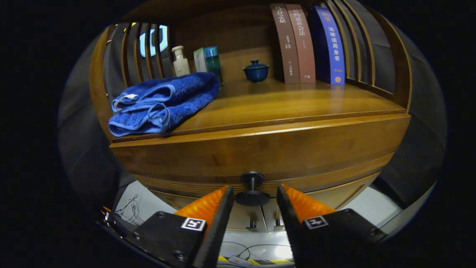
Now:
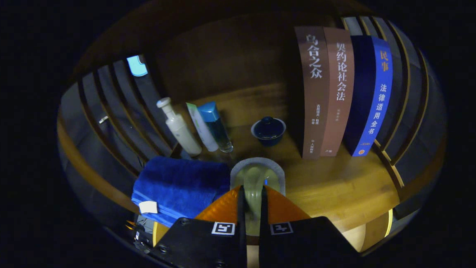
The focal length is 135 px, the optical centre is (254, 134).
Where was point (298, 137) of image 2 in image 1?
[281, 80]
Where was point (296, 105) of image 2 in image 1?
[279, 64]
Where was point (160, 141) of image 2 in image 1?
hidden
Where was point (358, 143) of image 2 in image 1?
[330, 70]
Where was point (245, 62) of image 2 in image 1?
[241, 33]
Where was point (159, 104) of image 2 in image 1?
[173, 48]
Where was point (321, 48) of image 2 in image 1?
[284, 11]
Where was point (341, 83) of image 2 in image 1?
[300, 26]
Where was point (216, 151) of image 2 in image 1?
hidden
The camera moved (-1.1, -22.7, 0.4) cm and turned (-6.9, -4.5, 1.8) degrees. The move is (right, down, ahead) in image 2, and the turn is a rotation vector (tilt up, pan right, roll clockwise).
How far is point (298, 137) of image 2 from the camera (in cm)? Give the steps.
Match in image 1: (281, 80)
Lens distortion: too large to triangulate
Depth by eye: about 31.4 cm
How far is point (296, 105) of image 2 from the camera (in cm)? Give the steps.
Match in image 1: (279, 64)
Lens distortion: too large to triangulate
Depth by eye: about 34.9 cm
